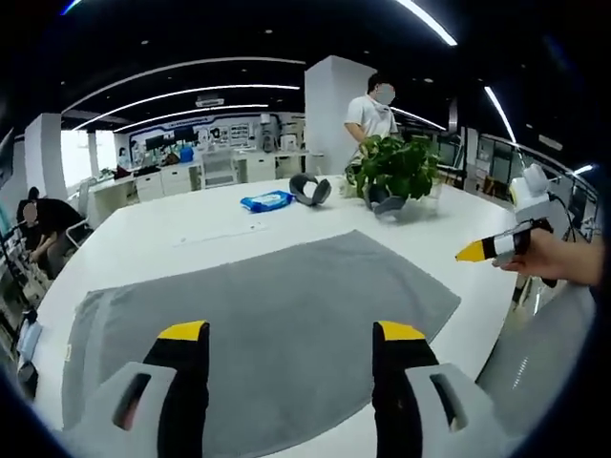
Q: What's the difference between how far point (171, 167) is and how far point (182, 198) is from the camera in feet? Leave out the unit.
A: 5.1
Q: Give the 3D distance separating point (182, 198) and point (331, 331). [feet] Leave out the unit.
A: 2.9
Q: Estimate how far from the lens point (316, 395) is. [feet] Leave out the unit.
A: 0.6
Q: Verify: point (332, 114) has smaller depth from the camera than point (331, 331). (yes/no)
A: no
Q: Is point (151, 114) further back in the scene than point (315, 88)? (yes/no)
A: yes
